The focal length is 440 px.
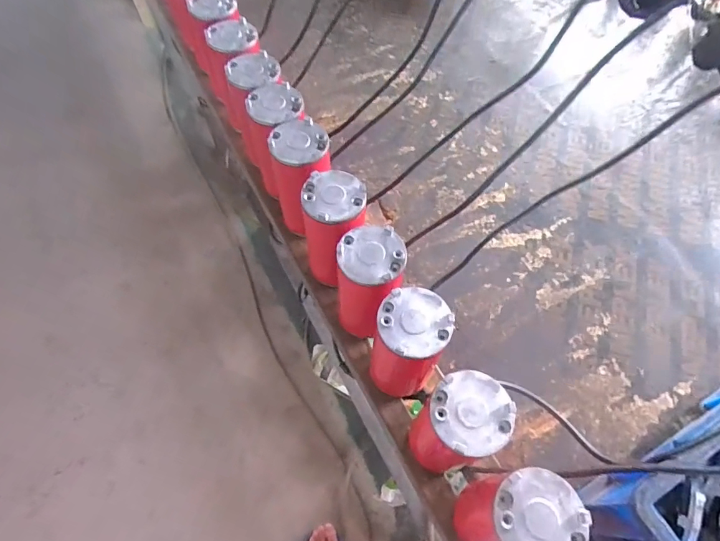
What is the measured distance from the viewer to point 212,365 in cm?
134.2

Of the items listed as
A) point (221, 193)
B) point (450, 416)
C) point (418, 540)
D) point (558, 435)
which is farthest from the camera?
point (221, 193)

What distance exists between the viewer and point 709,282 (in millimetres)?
656

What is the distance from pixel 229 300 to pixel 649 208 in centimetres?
121.7

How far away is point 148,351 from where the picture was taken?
1313 mm

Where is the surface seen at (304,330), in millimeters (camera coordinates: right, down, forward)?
(-188, 201, 1467)

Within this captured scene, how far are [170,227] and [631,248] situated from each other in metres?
1.493

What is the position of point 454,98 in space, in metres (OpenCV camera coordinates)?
(0.184, -0.335, 0.849)

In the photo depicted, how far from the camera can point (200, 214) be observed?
1.682 m

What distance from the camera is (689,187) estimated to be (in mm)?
739

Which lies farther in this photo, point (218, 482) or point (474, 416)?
point (218, 482)

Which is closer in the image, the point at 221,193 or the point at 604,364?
the point at 604,364

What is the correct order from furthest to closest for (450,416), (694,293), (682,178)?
(682,178), (694,293), (450,416)

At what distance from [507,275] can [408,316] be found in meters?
0.278

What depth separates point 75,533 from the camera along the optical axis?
1.205 metres

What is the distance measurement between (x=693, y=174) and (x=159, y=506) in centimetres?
146.9

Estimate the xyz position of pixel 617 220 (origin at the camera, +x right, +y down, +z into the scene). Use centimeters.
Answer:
(41.4, -8.1, 69.9)

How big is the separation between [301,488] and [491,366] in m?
0.910

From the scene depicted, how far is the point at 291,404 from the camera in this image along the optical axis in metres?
1.351

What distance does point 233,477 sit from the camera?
126.2cm

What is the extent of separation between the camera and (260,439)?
130.5 cm

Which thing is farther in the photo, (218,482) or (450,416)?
(218,482)

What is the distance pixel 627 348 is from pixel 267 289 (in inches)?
47.47
